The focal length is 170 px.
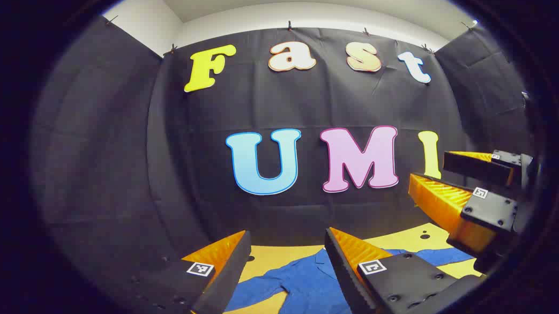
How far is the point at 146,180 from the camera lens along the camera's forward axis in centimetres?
65.2

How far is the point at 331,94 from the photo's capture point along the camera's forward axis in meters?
0.71

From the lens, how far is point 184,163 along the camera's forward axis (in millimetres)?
729

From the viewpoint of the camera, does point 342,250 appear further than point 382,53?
No

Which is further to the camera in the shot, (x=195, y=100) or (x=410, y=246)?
(x=195, y=100)

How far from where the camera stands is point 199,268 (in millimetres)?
66

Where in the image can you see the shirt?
(312, 299)

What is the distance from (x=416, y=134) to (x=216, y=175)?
3.316 feet

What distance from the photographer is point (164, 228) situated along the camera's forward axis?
651 mm

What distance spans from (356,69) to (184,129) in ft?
3.06

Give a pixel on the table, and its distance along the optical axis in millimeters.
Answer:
(270, 256), 607 millimeters

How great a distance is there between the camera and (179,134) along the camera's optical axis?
731mm

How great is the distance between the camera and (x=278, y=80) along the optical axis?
2.400 feet

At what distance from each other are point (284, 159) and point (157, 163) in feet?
2.01

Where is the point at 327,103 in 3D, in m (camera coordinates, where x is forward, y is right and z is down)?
(0.707, 0.210, -0.270)

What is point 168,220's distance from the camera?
0.67m

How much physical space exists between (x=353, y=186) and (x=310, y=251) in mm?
377

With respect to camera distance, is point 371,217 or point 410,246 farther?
point 371,217

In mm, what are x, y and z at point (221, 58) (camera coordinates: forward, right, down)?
(760, -323, -613)
